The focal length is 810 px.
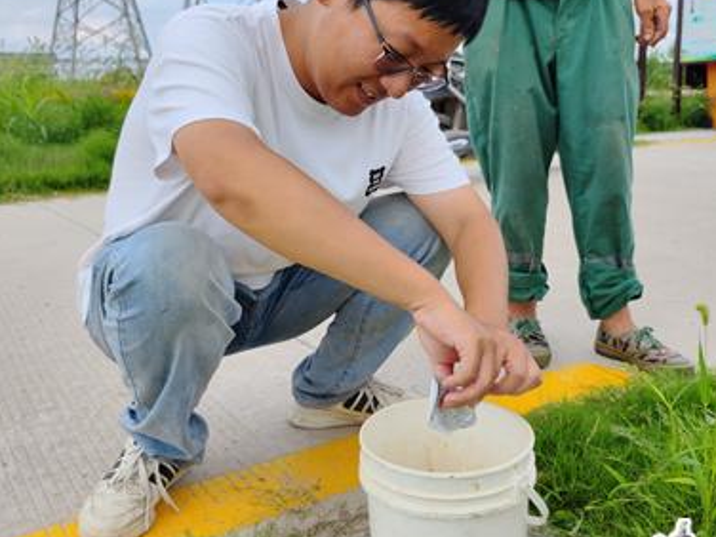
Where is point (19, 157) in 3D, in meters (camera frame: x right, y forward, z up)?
(-2.26, 5.42, 0.74)

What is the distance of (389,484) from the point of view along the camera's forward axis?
1120 millimetres

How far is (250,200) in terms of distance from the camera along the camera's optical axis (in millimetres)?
1176

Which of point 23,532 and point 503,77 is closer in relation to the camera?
point 23,532

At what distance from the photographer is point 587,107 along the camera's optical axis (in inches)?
83.9

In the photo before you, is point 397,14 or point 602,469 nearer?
point 397,14

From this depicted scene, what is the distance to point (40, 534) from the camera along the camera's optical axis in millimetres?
1518

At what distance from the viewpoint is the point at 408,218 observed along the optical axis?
1636 mm

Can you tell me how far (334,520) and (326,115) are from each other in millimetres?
758

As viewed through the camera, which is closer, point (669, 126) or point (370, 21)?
point (370, 21)

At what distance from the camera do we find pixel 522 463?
113 cm

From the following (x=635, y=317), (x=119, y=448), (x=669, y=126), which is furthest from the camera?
(x=669, y=126)

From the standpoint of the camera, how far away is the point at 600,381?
209cm

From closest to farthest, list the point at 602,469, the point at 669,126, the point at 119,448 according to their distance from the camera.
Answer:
the point at 602,469 < the point at 119,448 < the point at 669,126

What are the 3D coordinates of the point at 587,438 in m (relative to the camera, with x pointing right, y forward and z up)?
(0.46, 1.62, -0.34)

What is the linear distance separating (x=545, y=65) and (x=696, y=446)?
44.8 inches

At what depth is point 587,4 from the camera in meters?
2.12

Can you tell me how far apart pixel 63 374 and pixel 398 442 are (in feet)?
4.10

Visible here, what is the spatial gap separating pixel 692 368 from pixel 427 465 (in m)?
1.04

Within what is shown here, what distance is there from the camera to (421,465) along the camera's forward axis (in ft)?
4.60

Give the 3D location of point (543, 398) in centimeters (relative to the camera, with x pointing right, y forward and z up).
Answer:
(46, 201, -32)

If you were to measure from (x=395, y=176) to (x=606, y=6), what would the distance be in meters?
0.91

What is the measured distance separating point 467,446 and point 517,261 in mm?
973
